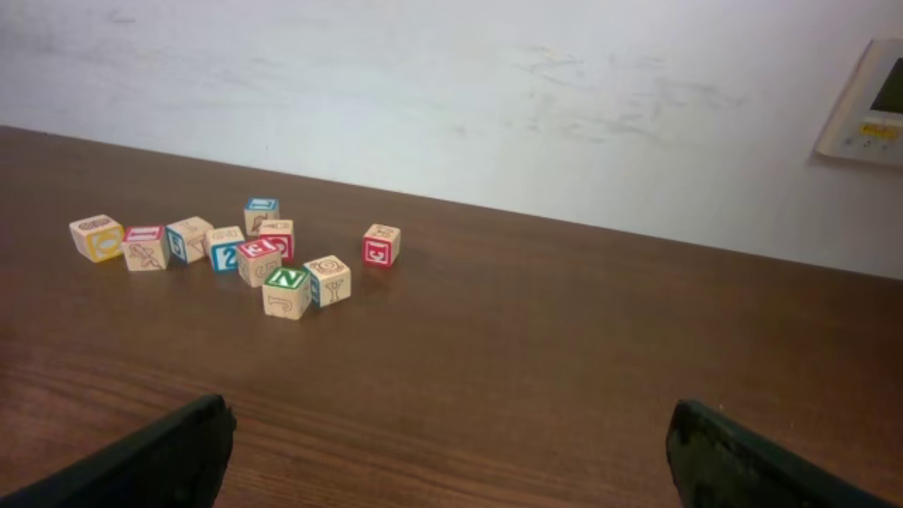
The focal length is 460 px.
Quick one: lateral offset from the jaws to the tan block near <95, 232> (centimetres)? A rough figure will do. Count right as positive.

-32

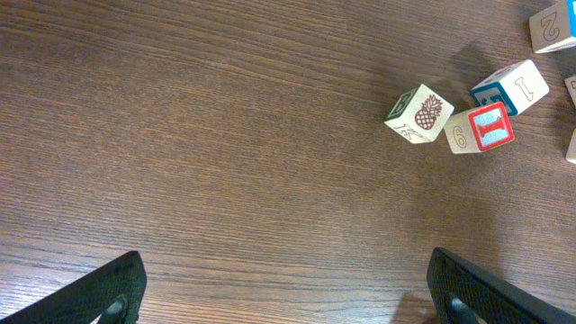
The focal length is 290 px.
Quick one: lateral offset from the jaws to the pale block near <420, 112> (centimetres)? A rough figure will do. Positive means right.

+9

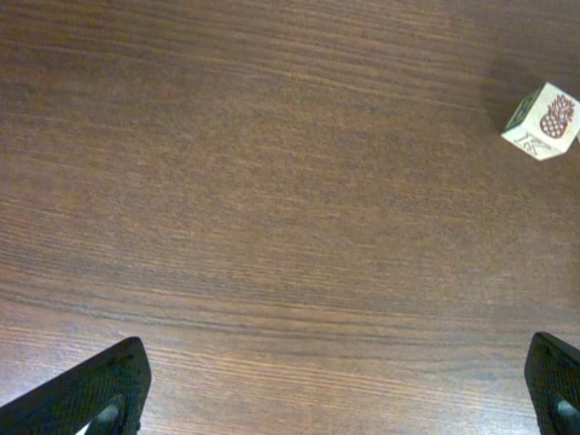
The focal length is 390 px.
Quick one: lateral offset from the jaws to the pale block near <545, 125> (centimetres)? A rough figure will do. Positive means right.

+12

